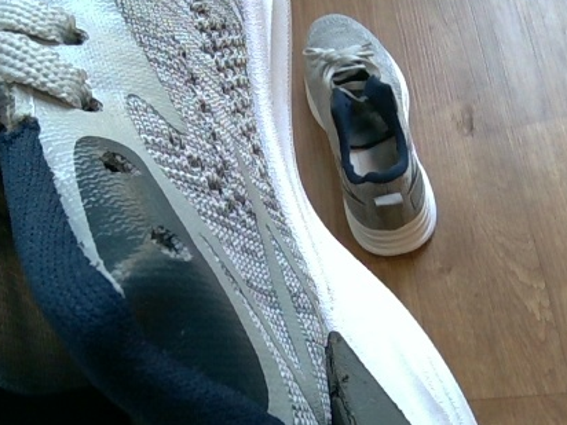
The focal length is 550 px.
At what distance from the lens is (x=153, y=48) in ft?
0.324

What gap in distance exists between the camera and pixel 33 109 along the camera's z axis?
2.91 inches

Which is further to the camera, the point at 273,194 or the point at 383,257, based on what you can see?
the point at 383,257

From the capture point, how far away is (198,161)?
88 mm

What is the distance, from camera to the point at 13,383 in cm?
9.6

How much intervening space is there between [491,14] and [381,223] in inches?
11.34

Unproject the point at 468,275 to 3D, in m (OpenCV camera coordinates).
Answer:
(0.184, 0.063, 0.549)

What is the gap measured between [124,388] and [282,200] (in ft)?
0.201

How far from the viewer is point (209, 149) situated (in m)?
0.092

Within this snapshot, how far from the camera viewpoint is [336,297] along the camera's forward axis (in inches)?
5.03

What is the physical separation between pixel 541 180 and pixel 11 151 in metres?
0.574

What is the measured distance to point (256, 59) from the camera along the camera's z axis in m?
0.137

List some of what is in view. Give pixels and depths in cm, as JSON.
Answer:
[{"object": "lifted sneaker", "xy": [201, 124], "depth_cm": 9.4}]

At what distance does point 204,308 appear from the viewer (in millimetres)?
70

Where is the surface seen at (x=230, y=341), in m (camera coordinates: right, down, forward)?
(-0.007, 0.017, 0.072)

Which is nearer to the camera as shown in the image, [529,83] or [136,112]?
[136,112]

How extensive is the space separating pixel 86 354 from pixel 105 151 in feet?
0.093

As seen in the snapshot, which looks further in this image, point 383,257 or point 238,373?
point 383,257
